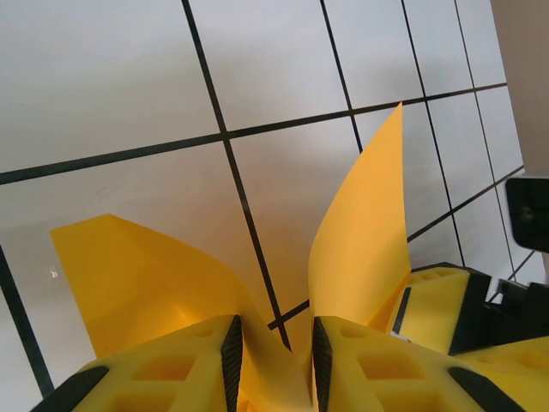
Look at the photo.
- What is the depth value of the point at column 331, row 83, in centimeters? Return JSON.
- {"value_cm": 21.8}
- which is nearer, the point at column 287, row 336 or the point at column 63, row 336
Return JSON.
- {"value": "point at column 63, row 336"}
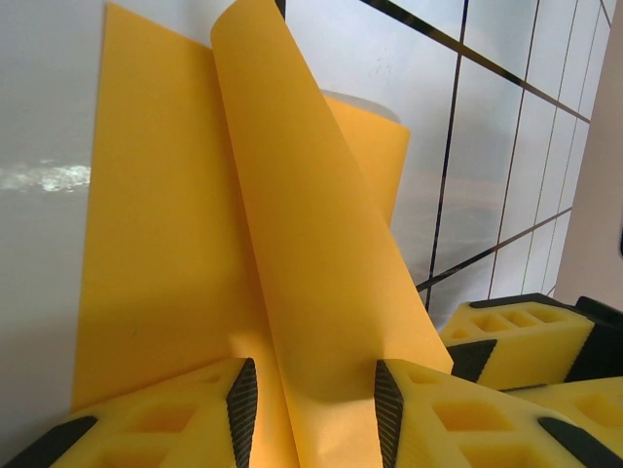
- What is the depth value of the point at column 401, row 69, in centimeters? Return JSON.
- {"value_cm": 12.5}
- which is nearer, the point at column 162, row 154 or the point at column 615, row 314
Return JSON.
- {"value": "point at column 162, row 154"}
